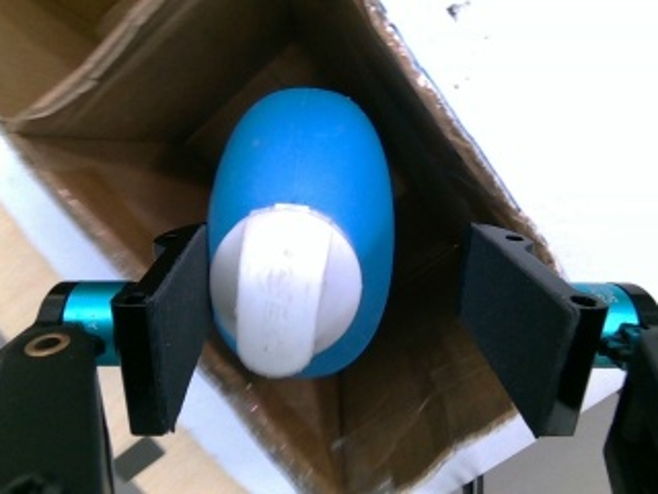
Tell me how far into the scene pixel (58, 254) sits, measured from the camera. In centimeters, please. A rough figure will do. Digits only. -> 30
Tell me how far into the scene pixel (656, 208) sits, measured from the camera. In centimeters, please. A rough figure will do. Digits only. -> 28
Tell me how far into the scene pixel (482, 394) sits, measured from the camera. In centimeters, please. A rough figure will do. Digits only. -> 15
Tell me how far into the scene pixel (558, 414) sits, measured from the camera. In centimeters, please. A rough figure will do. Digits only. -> 8
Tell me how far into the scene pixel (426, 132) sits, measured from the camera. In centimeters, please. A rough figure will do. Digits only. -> 14
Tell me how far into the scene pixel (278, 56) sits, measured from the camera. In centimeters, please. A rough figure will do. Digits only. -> 26
